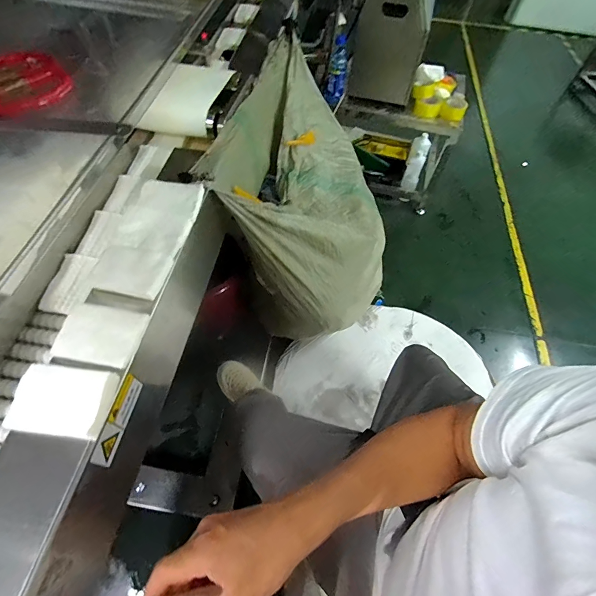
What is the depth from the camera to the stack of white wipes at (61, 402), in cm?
39.3
